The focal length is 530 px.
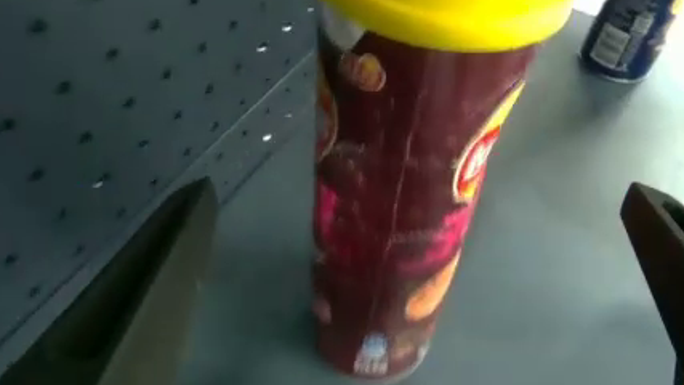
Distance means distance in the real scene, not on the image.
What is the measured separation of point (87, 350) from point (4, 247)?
0.15 metres

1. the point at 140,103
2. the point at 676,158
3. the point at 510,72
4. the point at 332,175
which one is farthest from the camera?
the point at 676,158

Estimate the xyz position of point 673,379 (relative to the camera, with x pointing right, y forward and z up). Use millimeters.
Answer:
(172, 252, -97)

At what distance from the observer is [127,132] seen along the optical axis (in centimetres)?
23.7

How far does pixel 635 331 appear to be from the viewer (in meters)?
0.27

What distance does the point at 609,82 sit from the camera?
438 mm

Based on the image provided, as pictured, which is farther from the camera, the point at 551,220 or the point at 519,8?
the point at 551,220

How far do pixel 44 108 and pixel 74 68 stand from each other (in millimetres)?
19

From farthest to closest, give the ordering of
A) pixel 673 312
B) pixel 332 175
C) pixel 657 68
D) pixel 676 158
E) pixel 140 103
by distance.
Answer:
pixel 657 68 > pixel 676 158 > pixel 140 103 > pixel 332 175 > pixel 673 312

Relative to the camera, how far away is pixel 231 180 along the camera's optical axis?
0.33 meters

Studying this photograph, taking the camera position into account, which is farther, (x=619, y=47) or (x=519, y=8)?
(x=619, y=47)

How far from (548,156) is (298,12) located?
0.20 metres

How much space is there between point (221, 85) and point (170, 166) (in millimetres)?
52

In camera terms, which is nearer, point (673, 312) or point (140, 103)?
point (673, 312)

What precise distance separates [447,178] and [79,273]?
0.580 ft

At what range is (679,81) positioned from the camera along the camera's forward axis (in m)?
0.44

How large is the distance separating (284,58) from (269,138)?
0.05 metres

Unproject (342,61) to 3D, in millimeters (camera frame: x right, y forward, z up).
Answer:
(0, 133, 32)

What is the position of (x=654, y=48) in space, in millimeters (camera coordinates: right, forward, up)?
(263, 424, 121)

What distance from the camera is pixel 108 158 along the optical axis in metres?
0.23

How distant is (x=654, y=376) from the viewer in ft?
0.83

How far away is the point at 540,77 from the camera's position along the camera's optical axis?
442mm

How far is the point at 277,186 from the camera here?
0.35m
